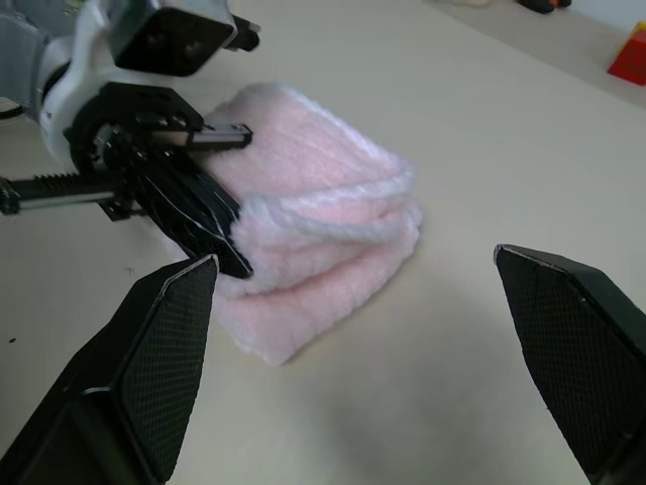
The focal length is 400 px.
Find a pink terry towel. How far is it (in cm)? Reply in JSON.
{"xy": [324, 275], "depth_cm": 21.2}
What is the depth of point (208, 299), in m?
0.09
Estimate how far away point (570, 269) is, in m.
0.08
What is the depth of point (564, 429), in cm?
7.4
